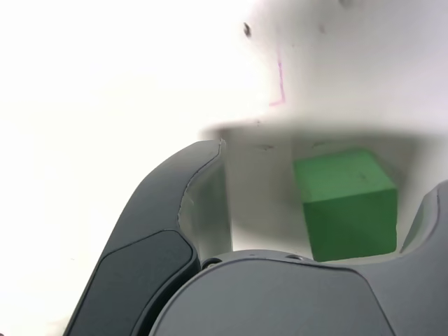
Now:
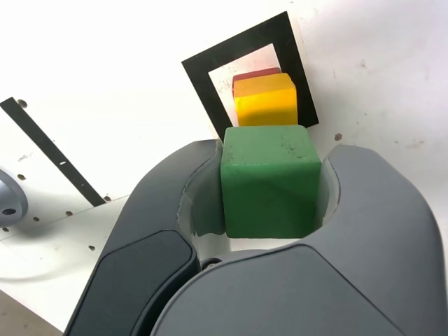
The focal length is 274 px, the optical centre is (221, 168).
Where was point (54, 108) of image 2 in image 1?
out of view
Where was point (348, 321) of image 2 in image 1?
on the gripper
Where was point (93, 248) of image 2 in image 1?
out of view
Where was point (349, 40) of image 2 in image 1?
out of view
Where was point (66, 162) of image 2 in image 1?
out of view
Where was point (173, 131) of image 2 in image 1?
out of view
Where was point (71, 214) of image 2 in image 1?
out of view
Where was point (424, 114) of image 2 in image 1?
out of view
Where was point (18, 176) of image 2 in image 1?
out of view
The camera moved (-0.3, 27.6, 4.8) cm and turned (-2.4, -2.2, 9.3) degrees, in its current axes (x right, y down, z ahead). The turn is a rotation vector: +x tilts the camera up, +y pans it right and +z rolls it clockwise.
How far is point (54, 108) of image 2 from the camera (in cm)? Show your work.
Same point in image 1: out of view, so can't triangulate
Depth ≈ 27.5 cm
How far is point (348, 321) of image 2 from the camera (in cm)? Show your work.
Same point in image 1: it moves with the camera, so can't triangulate
Depth ≈ 4.8 cm
